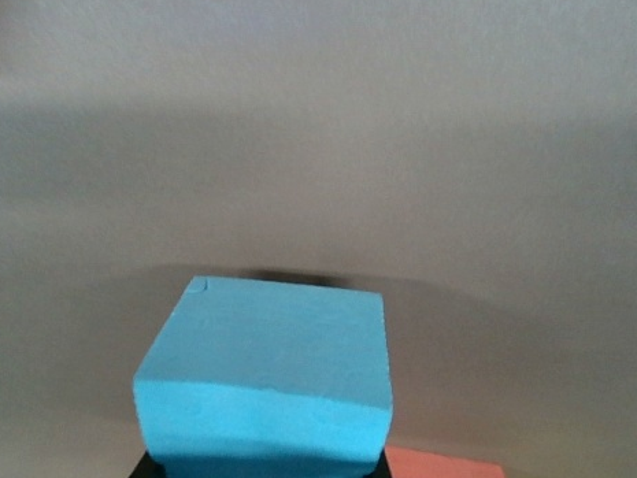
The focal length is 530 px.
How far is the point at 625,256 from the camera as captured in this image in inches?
7.44

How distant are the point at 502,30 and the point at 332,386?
0.390ft

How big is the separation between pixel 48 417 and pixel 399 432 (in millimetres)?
152

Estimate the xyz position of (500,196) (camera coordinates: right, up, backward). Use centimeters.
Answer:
(6.2, 1.4, -18.3)

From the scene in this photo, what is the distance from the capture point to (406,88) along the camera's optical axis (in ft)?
0.566

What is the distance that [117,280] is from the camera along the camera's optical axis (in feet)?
0.653

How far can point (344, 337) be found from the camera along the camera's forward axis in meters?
0.144

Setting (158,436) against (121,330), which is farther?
(121,330)

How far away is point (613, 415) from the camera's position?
0.211 meters

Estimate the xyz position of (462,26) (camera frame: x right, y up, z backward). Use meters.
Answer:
(0.043, 0.064, -0.166)

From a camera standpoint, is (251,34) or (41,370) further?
(41,370)

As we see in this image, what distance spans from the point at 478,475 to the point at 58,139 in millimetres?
206

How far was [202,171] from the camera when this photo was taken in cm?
18.4

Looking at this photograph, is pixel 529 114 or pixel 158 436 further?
pixel 529 114

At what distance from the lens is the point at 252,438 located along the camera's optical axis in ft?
0.405

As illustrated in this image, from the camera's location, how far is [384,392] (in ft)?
0.403

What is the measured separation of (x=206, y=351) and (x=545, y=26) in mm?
137
